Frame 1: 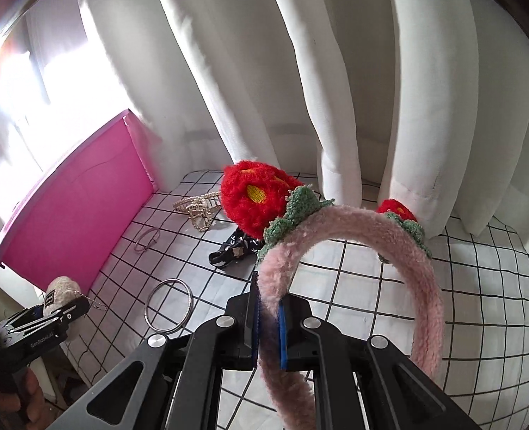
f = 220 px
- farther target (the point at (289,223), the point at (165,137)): The point at (165,137)
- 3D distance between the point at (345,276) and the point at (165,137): 12.9 inches
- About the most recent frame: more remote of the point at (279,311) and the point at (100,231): The point at (100,231)
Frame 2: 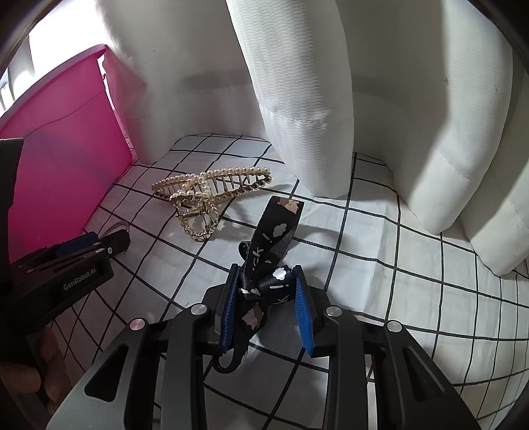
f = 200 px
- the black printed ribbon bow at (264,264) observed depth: 4.2 inches
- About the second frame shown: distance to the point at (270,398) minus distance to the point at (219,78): -3.7 inches
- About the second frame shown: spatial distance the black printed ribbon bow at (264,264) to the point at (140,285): 4.0 inches
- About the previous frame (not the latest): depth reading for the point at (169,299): 8.6 inches
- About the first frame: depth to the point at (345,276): 7.8 inches
